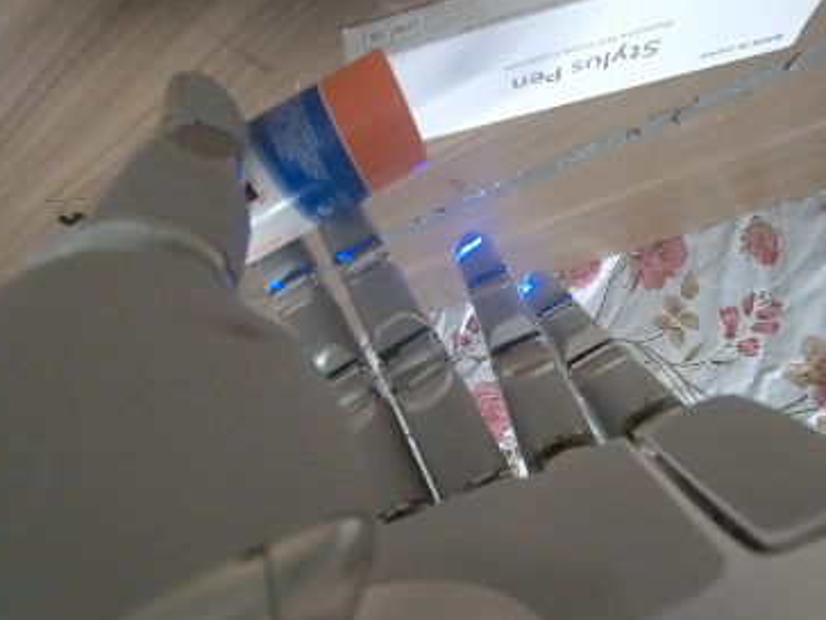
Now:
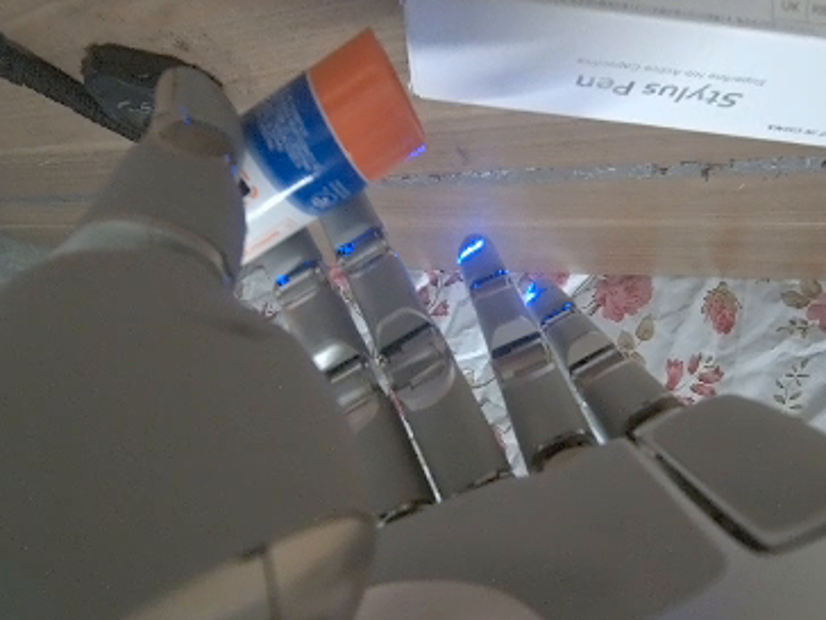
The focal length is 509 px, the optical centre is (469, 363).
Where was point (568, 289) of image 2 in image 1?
[602, 275]
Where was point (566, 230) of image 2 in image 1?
[577, 218]
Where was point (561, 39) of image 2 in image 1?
[484, 57]
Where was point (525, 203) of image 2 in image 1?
[528, 206]
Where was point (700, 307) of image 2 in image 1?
[738, 248]
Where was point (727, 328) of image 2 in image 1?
[772, 258]
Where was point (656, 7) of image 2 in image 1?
[549, 2]
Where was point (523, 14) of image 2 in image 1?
[445, 51]
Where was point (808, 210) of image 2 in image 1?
[799, 115]
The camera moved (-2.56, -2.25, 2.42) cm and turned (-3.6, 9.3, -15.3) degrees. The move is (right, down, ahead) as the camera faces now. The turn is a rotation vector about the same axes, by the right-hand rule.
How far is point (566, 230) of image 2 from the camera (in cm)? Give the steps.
Same point in image 1: (577, 218)
Lens distortion: small, but non-square pixels can throw off triangulation
Depth ≈ 41.4 cm
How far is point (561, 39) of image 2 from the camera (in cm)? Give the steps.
Same point in image 1: (484, 57)
Lens distortion: small, but non-square pixels can throw off triangulation
Depth ≈ 17.0 cm
